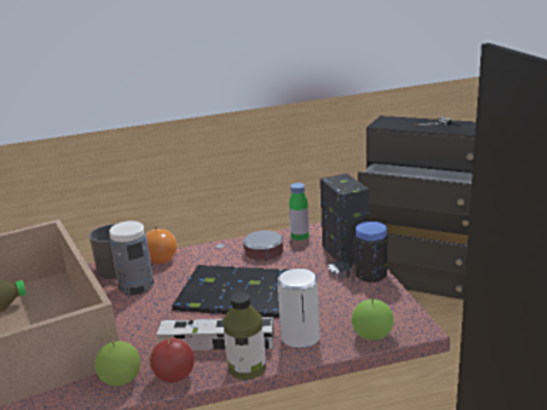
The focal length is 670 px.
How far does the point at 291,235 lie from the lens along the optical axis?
4.966 ft

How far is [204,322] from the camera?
115.9cm

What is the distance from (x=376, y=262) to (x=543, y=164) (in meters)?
0.41

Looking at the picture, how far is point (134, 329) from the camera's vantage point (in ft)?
3.98

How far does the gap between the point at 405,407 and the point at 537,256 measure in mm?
1017

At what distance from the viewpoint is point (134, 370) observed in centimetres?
104.9

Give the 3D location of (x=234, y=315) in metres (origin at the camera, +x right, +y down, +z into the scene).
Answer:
(-0.060, 0.170, 1.032)

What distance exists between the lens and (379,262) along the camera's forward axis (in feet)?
4.25

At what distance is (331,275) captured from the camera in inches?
53.13

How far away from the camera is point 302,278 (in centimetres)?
110.5

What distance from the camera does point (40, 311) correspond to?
128.9cm

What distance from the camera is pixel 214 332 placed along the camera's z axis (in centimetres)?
112.9

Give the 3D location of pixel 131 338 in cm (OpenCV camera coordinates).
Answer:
(-25.4, 23.9, 119.0)

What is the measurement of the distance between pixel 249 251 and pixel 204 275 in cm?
11.8

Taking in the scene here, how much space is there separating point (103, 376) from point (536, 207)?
3.083ft

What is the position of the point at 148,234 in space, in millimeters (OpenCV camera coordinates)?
(-265, 62, 1423)
